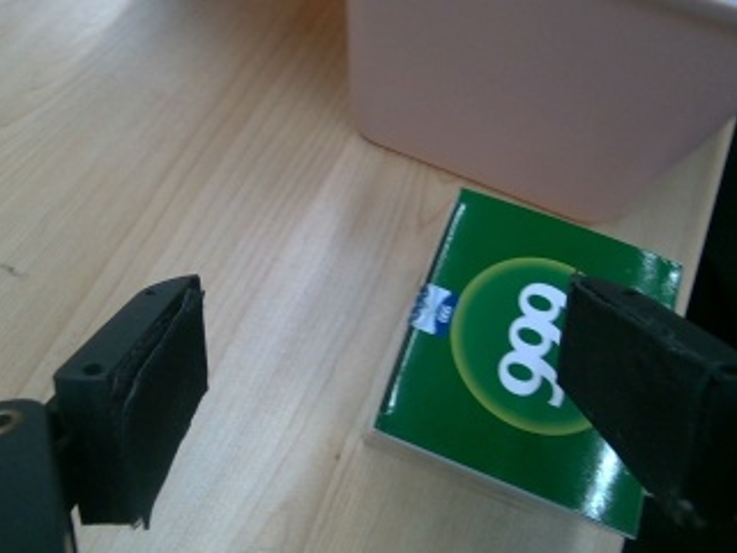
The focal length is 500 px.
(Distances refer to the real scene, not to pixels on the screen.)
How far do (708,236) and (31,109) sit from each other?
14.59 inches

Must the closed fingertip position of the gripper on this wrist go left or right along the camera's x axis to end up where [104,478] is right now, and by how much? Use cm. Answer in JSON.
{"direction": "left", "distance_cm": 3.6}

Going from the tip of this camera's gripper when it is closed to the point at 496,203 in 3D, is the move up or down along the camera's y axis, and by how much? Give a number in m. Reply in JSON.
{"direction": "up", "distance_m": 0.032}

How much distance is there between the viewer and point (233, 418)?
0.701 feet

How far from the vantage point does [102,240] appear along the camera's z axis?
0.786ft

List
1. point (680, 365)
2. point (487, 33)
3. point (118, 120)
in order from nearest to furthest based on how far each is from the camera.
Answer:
point (680, 365)
point (487, 33)
point (118, 120)

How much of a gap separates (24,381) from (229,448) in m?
0.100

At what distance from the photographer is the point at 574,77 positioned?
0.601 feet

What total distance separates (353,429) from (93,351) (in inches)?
6.33

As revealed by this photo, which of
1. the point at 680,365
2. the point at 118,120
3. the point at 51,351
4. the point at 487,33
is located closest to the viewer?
the point at 680,365

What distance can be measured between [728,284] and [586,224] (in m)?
0.077

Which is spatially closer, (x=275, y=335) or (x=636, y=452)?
(x=636, y=452)

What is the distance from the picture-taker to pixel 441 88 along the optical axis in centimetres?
21.2

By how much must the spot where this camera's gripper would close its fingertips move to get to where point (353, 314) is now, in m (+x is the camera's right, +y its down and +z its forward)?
(-0.008, 0.010, 0.119)

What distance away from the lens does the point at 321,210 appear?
25.2 cm

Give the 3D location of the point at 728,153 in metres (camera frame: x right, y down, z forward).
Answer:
(0.192, -0.066, 0.281)

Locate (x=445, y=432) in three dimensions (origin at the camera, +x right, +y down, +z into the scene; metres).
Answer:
(0.021, 0.044, 0.143)

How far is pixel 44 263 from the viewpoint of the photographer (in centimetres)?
23.4

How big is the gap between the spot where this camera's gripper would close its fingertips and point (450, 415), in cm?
5.0

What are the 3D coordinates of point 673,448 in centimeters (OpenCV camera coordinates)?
(4.3, 2.4, 7.3)

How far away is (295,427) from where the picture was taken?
214mm

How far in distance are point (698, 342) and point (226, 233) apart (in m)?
0.209

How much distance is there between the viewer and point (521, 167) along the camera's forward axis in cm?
23.6

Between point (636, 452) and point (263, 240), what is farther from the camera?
point (263, 240)

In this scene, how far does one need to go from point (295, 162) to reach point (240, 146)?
0.032 meters

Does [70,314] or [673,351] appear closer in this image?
[673,351]

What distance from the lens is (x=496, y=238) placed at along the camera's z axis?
16.6 cm
